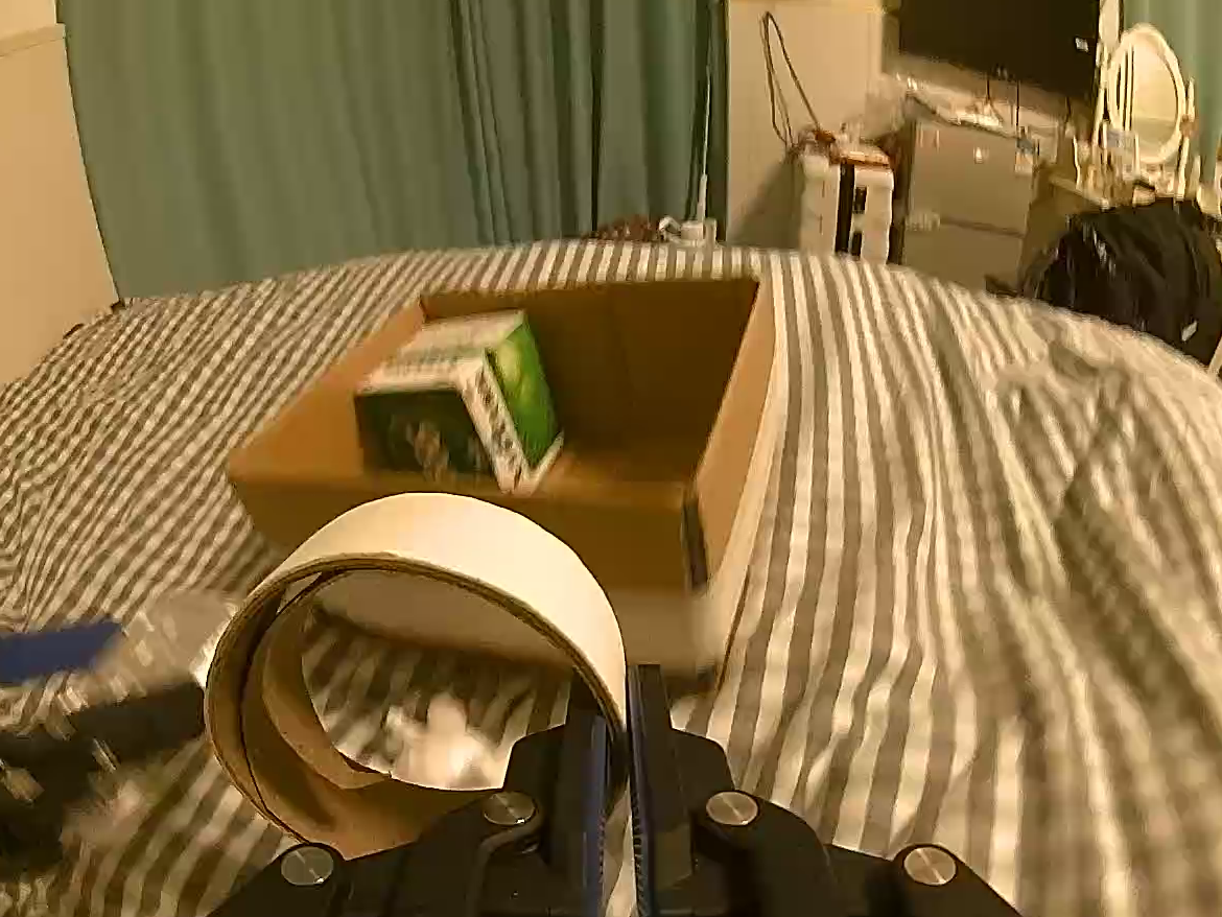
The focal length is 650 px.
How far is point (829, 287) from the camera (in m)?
0.521
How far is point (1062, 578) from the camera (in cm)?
27.4
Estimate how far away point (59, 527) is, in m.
0.377
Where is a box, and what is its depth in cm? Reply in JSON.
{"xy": [460, 404], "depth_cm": 31.5}
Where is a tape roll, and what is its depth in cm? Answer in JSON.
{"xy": [466, 569], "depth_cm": 9.3}
